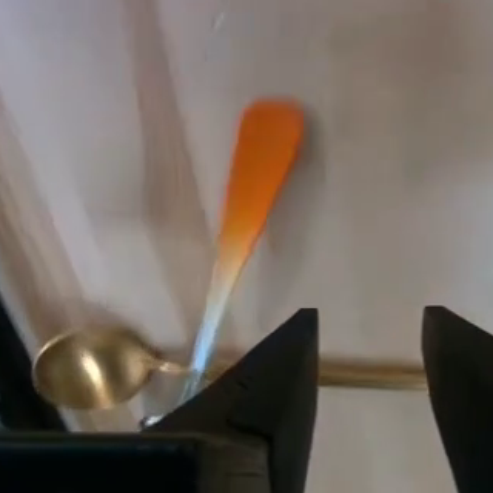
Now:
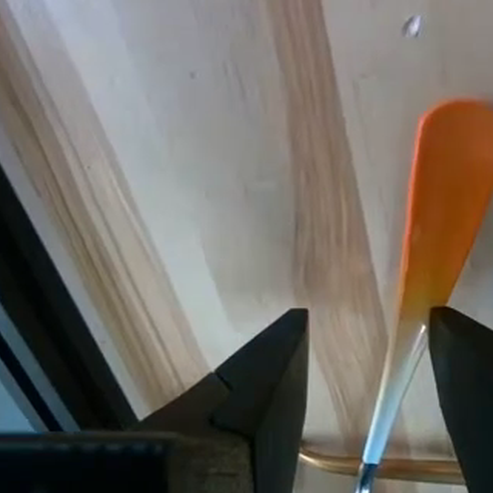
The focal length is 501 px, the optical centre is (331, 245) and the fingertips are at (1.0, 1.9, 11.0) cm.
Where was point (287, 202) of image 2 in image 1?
[138, 148]
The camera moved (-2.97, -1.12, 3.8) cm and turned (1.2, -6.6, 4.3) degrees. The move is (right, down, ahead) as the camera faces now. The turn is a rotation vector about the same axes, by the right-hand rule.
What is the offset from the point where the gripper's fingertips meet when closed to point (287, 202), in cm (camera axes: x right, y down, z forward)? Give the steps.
Same point in image 1: (138, 148)
Lens distortion: small
Corrected for the turn = (138, 148) rotated by (-1.2, 6.6, -4.3) degrees = (196, 174)
Shift in x = 196 - 287 = -91 px
Pixels from centre = 196 - 331 = -135 px
Depth = (focal length · move right - pixels from centre · move ahead) / shift = (501 · (-2.97) - (-135) · 3.8) / (-91) = (-1487.97 - (-513)) / (-91) = -974.97 / (-91) = 10.7 cm
Right of the camera = (x - centre x) · depth / focal length = (287 - 331) · 10.7 / 501 = -0.9 cm
Down from the camera = (y - centre y) · depth / focal length = (202 - 245) · 10.7 / 501 = -0.9 cm
From the fingertips = (right, down, depth) - fingertips = (-0.9, -0.9, 10.7) - (1.0, 1.9, 11.0) = (-1.9, -2.8, -0.3) cm
Would the fingertips close on that exact spot? no
